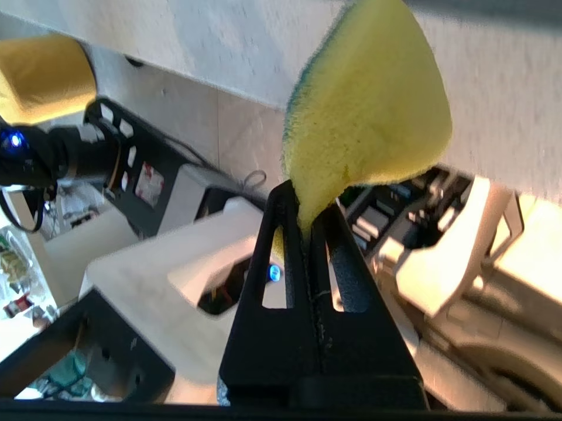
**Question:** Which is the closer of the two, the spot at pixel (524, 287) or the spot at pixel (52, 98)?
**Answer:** spot at pixel (524, 287)

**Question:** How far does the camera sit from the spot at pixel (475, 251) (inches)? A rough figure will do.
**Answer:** 38

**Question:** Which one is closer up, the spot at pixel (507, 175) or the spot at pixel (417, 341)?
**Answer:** spot at pixel (507, 175)

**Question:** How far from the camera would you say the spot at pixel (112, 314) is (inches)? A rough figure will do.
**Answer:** 10

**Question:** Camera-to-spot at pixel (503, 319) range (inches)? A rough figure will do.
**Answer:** 48

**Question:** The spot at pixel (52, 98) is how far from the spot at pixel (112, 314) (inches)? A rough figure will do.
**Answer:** 82

